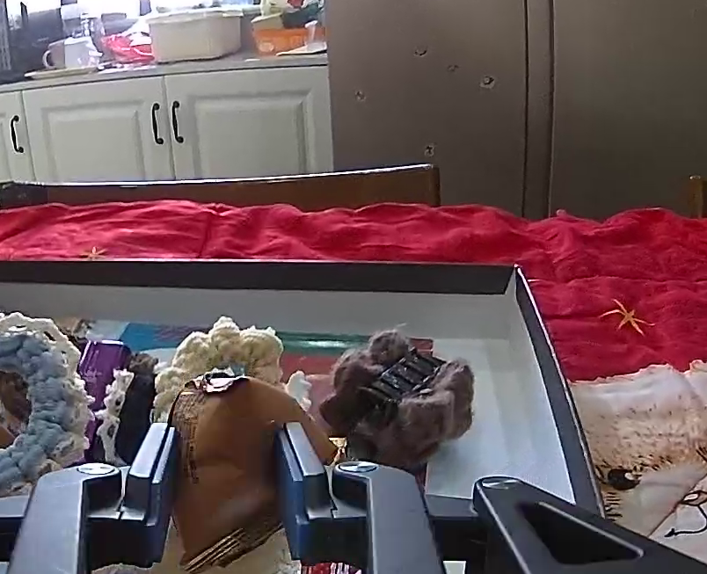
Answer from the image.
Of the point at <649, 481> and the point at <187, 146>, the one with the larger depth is the point at <187, 146>.
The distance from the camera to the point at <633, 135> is 1.24 metres.
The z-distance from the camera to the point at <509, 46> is 1.19 metres.
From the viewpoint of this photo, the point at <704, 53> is 1.16 metres away.
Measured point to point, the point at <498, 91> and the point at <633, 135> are 0.30 metres apart.
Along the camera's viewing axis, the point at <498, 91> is 1.23 metres out.
